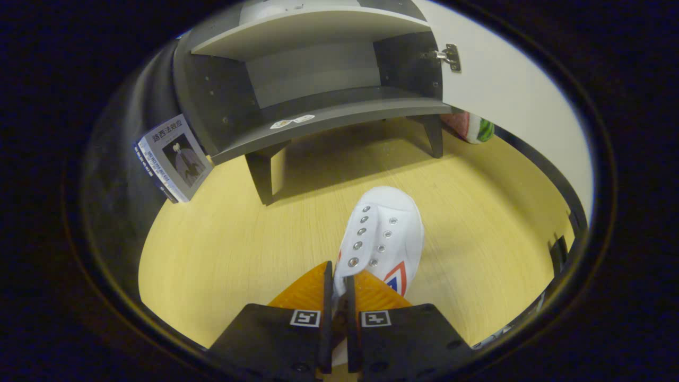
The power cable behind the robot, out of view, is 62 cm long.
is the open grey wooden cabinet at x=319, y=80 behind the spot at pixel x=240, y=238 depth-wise Yes.
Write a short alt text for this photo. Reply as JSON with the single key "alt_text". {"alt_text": "A gripper reaching over a white shoe on a light wooden surface, in front of an open grey cabinet on legs"}
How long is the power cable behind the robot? 62 cm
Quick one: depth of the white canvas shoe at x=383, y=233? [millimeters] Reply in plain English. The white canvas shoe at x=383, y=233 has a depth from the camera of 147mm.
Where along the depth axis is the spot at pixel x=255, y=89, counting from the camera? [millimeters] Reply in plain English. Relative to the camera, the spot at pixel x=255, y=89 sits at a depth of 309mm.
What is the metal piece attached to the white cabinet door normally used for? It is a hinge that joins the door to the cabinet so it can swing open and shut.
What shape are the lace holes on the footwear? Small and round
